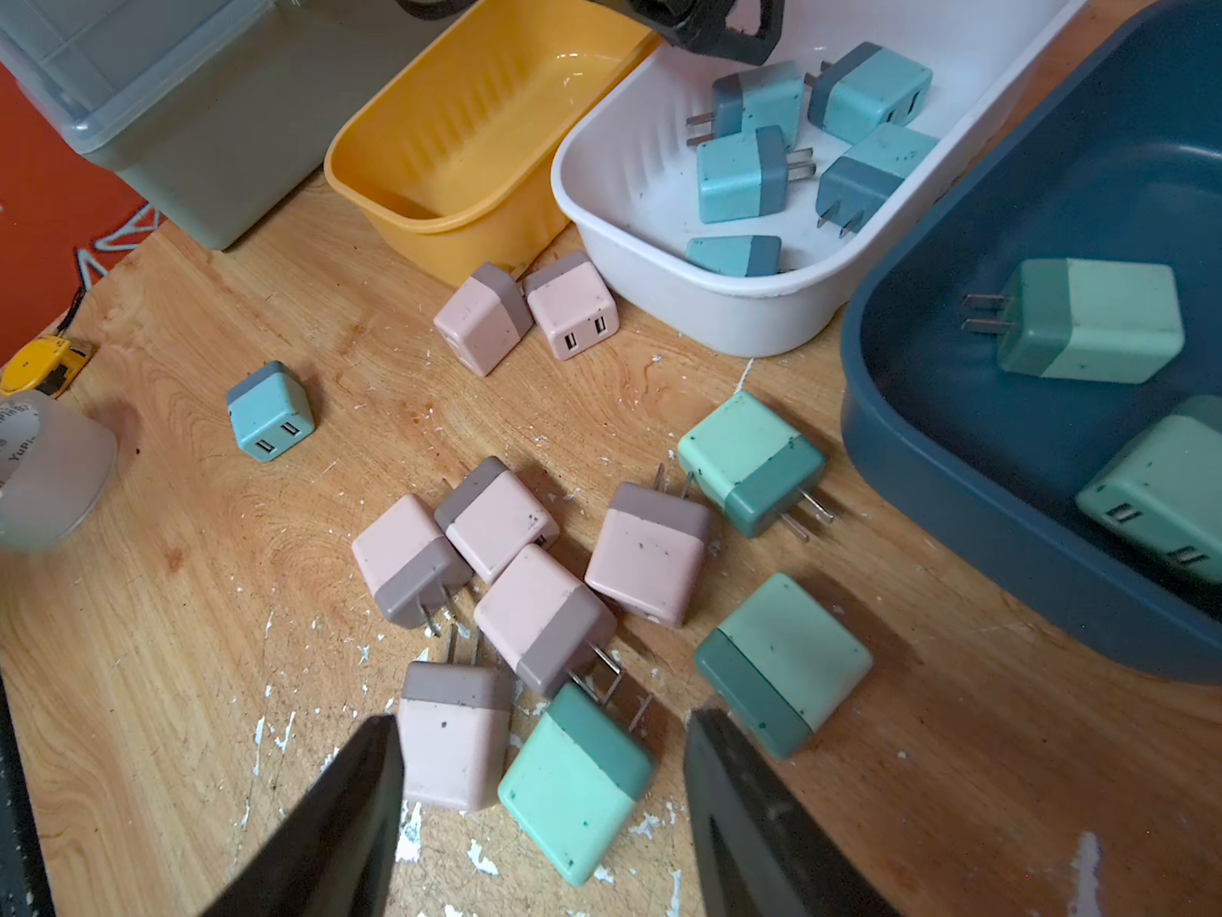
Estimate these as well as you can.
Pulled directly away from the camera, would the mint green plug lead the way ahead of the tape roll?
No
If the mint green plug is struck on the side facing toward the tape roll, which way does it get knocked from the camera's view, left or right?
Right
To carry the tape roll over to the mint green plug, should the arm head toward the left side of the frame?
No
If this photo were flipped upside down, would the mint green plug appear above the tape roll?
Yes
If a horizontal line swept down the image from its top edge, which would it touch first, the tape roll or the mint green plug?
The tape roll
